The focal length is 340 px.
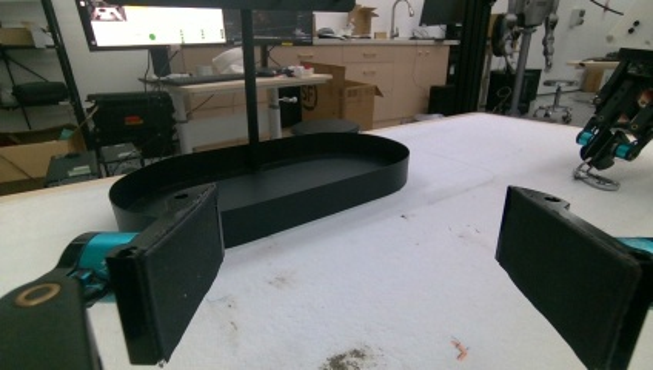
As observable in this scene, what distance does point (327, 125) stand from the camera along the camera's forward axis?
146.9 centimetres

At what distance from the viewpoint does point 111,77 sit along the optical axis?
8.486ft

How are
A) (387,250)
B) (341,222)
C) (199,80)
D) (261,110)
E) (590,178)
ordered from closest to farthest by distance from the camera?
(387,250)
(341,222)
(590,178)
(199,80)
(261,110)

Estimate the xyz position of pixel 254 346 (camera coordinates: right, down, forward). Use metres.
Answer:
(-0.036, 0.081, 0.167)

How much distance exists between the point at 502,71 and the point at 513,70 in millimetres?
98

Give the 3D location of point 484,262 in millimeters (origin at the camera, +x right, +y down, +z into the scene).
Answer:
(108, 53, 228)

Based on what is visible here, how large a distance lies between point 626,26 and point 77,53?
3.11 meters

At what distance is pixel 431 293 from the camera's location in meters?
0.20

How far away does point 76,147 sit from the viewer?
2116 mm

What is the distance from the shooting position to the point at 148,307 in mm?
60

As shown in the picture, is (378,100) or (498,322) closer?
(498,322)

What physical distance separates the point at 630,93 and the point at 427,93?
10.431 ft

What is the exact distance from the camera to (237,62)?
1740 millimetres

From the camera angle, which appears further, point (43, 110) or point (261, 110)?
point (43, 110)

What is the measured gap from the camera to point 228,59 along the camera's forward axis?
1.75m

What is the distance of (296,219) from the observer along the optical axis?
27.4 cm

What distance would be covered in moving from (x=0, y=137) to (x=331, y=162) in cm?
259.3

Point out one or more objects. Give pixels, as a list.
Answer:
- rings (598, 178)
